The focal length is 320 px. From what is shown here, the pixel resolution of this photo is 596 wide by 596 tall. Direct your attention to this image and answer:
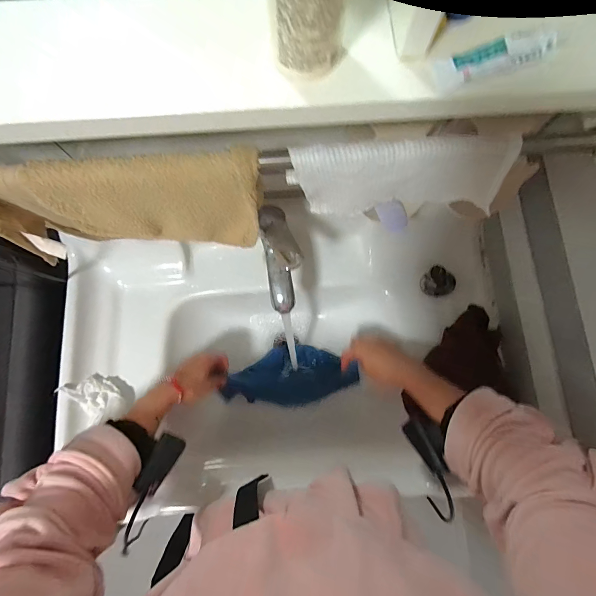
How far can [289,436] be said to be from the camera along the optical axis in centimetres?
63.2

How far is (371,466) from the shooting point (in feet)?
1.852

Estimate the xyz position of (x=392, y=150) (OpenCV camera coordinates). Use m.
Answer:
(0.084, -0.132, 0.289)

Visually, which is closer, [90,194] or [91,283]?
[90,194]

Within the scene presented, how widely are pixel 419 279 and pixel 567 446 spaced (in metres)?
0.311

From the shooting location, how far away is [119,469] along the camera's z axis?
1.194 ft

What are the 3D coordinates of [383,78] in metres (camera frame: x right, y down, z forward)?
(0.059, -0.152, 0.223)

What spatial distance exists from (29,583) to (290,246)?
1.297 feet

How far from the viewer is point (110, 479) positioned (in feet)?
1.168

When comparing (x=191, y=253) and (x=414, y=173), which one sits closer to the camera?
(x=414, y=173)

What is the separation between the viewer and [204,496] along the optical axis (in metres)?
0.534

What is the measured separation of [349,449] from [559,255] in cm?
45.0

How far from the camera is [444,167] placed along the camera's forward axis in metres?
0.310

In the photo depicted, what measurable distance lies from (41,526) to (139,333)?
0.325 m

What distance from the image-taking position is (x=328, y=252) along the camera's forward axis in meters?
0.614

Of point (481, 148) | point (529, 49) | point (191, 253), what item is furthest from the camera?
point (191, 253)

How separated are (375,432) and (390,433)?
0.028 m

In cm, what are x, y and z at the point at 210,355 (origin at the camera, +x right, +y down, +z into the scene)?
(-15.1, 10.0, 56.1)

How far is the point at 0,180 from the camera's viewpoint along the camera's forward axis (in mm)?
282

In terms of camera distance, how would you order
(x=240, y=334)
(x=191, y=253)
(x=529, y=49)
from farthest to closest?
(x=240, y=334), (x=191, y=253), (x=529, y=49)

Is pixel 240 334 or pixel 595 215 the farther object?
pixel 240 334

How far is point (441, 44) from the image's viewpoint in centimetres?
22.1

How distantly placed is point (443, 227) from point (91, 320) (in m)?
0.623
